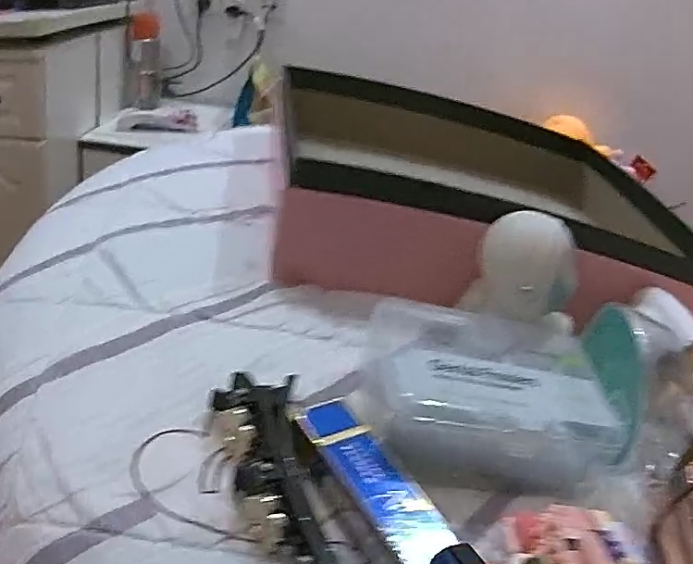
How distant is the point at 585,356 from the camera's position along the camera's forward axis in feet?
0.690

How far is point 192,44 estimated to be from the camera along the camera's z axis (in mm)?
1407

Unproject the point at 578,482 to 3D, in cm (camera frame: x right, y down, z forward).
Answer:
(8.7, 6.5, 18.3)

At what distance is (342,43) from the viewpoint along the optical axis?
1400 mm

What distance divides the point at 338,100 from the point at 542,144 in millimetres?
187

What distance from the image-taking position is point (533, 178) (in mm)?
494

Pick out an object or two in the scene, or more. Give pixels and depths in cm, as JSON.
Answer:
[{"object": "black hair clip", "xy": [283, 507], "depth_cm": 14.2}]

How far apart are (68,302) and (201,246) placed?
75 mm

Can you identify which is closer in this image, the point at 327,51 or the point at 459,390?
the point at 459,390

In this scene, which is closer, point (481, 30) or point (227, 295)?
point (227, 295)

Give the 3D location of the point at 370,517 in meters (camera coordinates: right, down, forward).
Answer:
(0.008, 0.061, 0.143)

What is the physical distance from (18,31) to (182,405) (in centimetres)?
105.2

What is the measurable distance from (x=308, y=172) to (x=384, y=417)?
0.110 metres

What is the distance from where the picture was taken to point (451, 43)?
1374 mm

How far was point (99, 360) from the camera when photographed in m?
0.180

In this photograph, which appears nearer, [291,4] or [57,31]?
[57,31]

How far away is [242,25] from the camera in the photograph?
1377mm

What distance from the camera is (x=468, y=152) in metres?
0.479
